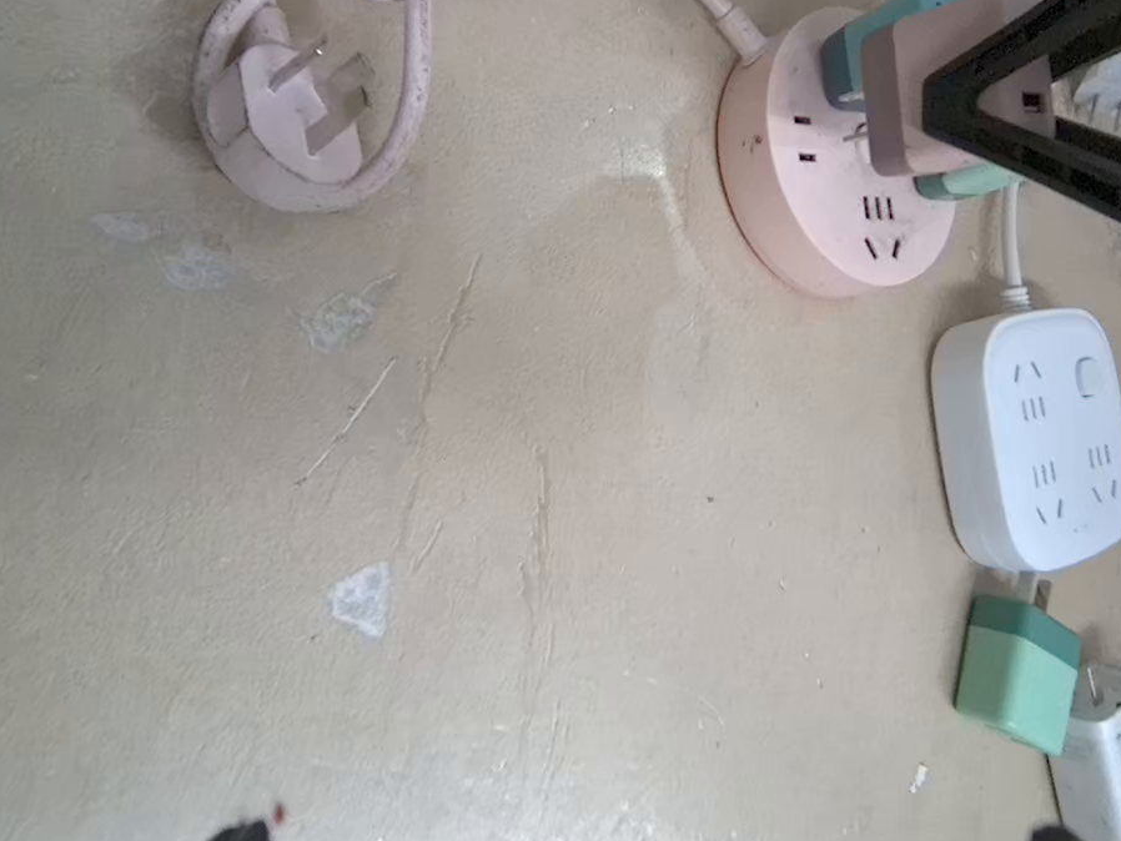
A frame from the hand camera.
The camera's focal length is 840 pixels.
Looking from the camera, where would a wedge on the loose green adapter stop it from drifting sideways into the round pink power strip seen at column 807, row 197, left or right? Left
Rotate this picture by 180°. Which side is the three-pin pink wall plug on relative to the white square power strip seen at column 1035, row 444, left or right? Right
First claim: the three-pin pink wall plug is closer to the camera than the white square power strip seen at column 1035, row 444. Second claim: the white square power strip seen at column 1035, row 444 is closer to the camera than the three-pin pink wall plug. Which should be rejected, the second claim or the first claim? The second claim
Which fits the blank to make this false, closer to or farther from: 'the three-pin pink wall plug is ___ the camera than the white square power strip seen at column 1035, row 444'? Farther from
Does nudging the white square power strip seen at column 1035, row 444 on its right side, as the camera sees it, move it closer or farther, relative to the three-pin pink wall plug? Closer
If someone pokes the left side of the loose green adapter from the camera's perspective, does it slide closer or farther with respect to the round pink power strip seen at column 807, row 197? Farther
